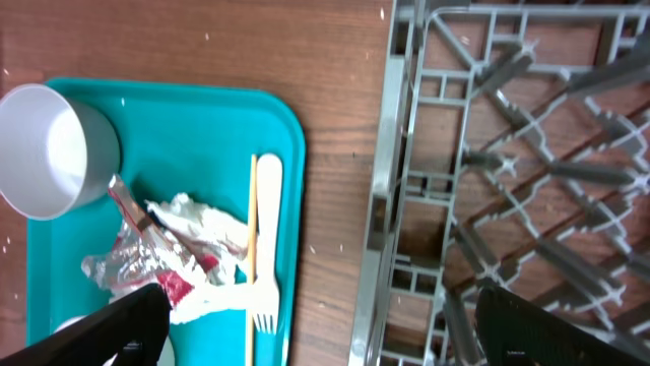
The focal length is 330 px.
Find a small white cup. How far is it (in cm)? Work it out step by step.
Pixel: (59, 145)
Edge pixels: (59, 94), (59, 216)
Span in the image = 216 - 94 = 122 px
Real span ~ 11.5 cm
Depth = focal length * real span / span in the image = 330 * 11.5 / 122 = 31.1 cm
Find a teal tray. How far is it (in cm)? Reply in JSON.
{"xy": [193, 130], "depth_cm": 30.0}
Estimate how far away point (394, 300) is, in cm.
26.5
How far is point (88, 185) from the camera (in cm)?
28.6
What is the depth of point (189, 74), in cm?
30.1
